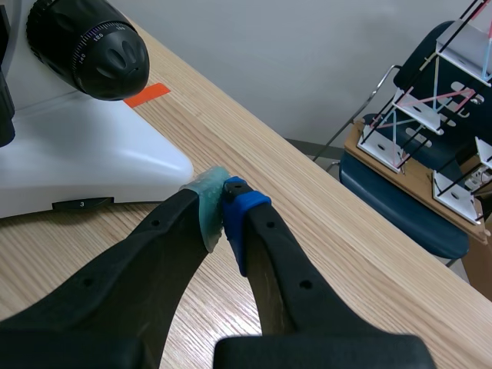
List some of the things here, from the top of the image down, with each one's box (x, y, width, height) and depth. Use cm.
1. white microscope: [0, 0, 193, 218]; 21.8 cm
2. dark blue chair: [325, 22, 167, 244]; 85.6 cm
3. orange tape: [125, 83, 46, 25]; 37.2 cm
4. wooden board: [344, 121, 143, 123]; 94.5 cm

